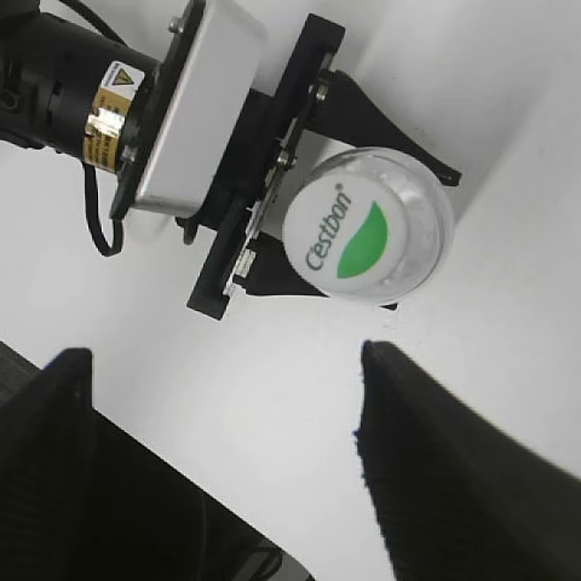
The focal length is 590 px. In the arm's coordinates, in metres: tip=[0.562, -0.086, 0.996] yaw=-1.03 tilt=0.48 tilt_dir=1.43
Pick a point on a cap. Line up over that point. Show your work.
Cap: pixel (354, 234)
Going straight down, the gripper lands at: (370, 268)
Error right in the picture ≈ 0.019 m (as if seen from straight overhead; perspective puts the point's pixel left of the landing spot)
Error up in the picture ≈ 0.030 m
Picture right, in the arm's axes = (cos(yaw), sin(yaw)) = (cos(-1.03), sin(-1.03)) = (0.515, -0.857)
Picture up, in the arm's axes = (-sin(yaw), cos(yaw)) = (0.857, 0.515)
Move = error right × picture right + error up × picture up = 0.019 × (0.515, -0.857) + 0.030 × (0.857, 0.515) = (0.035, -0.001) m
New position = tip + move = (0.562, -0.086) + (0.035, -0.001) = (0.597, -0.087) m
Length of the move = √(0.035² + (-0.001)²) = 0.035 m
Lined up before moving (within 0.02 m)? 0.035 ≥ 0.02, so no
